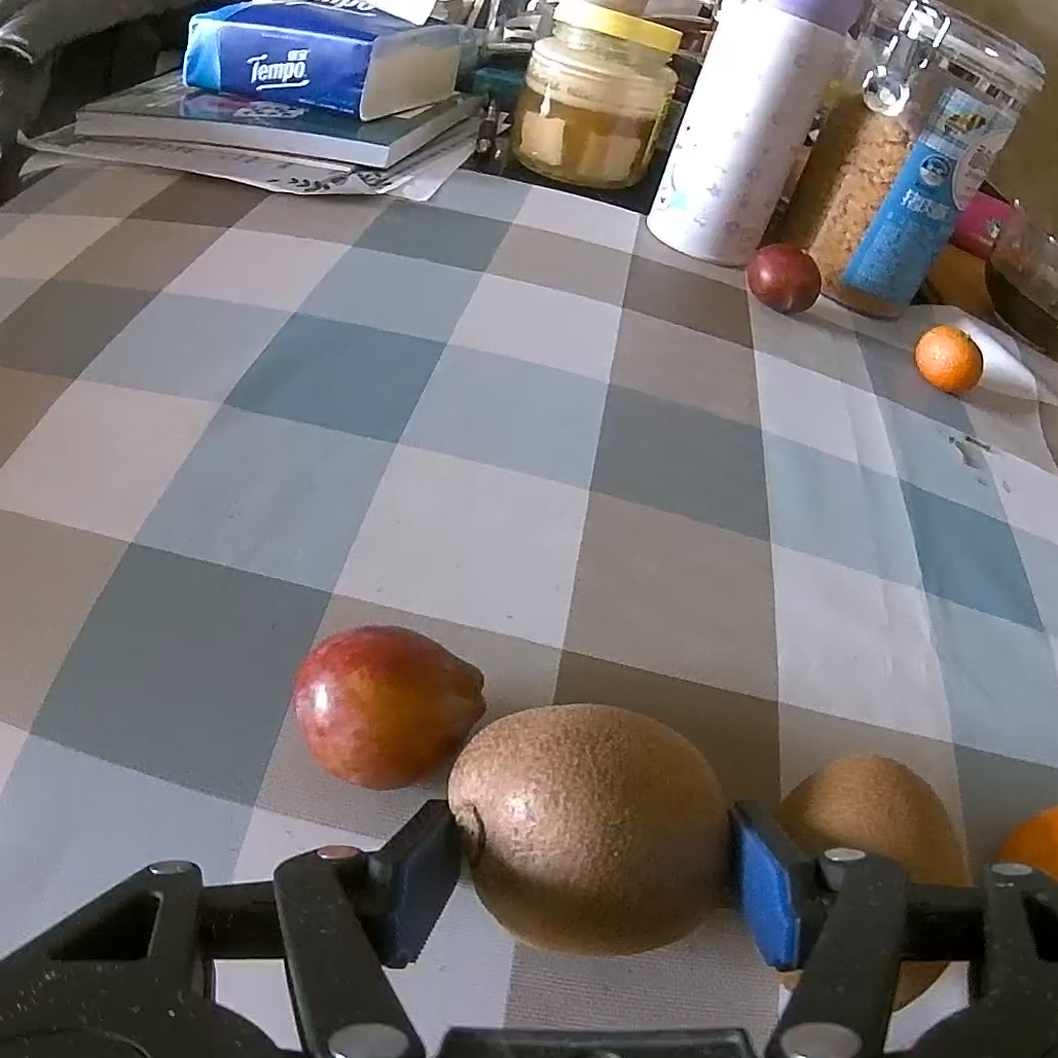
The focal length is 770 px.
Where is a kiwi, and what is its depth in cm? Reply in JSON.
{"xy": [593, 819], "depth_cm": 12.0}
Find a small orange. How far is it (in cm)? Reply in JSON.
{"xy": [948, 360], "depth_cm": 34.8}
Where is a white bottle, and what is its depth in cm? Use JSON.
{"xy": [776, 53], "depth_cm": 27.8}
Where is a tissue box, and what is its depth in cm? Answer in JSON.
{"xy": [354, 59], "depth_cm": 31.9}
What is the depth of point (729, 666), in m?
0.21
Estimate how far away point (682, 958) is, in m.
0.16
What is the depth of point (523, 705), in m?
0.19
